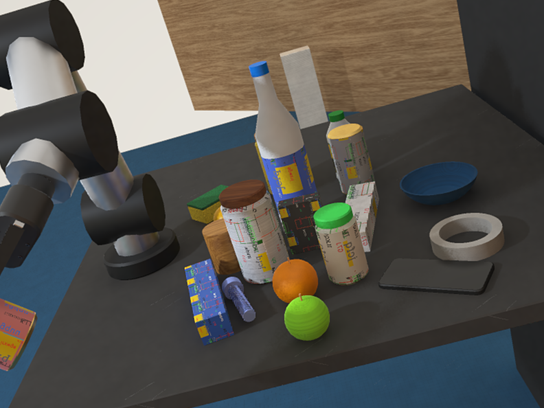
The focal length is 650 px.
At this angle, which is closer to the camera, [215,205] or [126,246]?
[126,246]

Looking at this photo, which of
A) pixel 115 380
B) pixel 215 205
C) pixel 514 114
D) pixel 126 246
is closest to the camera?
pixel 115 380

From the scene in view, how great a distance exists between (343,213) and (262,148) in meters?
0.236

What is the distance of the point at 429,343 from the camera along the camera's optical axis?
81.7 cm

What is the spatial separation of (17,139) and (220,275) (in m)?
0.420

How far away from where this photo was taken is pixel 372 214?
3.592ft

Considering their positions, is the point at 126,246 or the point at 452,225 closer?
the point at 452,225

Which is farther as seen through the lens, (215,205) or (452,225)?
(215,205)

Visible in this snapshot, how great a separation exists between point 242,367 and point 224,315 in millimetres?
86

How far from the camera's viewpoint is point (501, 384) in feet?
6.544

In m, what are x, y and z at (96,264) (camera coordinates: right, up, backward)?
(-0.342, -0.119, -1.273)

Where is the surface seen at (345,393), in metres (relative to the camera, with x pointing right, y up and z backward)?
(0.243, -0.625, -2.149)

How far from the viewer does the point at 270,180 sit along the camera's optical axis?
43.97 inches

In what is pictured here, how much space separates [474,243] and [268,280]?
0.311 meters

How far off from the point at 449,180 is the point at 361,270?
30.9 centimetres

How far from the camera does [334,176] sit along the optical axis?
134.5 cm

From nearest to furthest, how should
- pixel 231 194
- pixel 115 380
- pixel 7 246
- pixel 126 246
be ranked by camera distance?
pixel 7 246
pixel 115 380
pixel 231 194
pixel 126 246

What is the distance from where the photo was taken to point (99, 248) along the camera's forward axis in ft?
4.410

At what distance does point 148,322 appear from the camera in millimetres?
1016

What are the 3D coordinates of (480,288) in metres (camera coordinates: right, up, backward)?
(0.269, -0.109, -0.842)

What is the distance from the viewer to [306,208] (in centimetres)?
104.8

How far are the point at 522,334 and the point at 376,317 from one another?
1157mm

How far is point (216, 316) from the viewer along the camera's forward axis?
0.902 m
